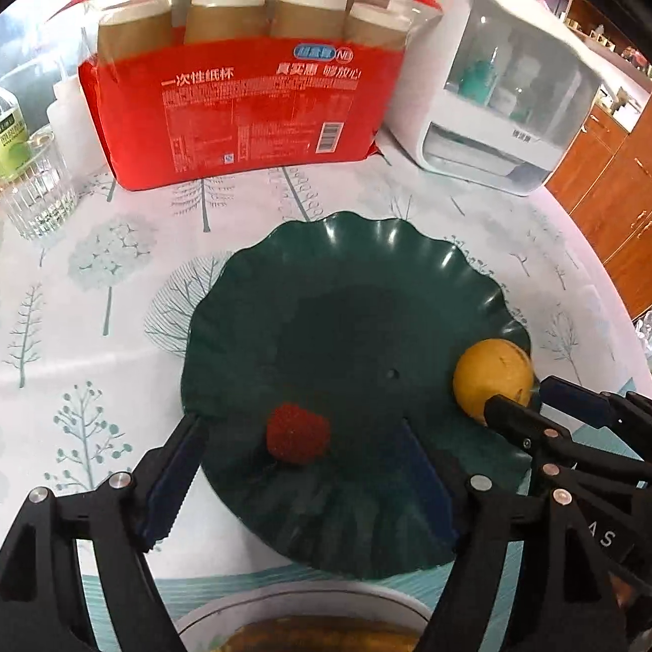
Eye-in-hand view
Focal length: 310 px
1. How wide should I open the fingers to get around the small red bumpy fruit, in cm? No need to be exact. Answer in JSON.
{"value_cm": 3}
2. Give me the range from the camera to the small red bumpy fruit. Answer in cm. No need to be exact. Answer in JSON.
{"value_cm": 14}
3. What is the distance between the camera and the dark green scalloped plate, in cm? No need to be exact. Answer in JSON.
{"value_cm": 21}
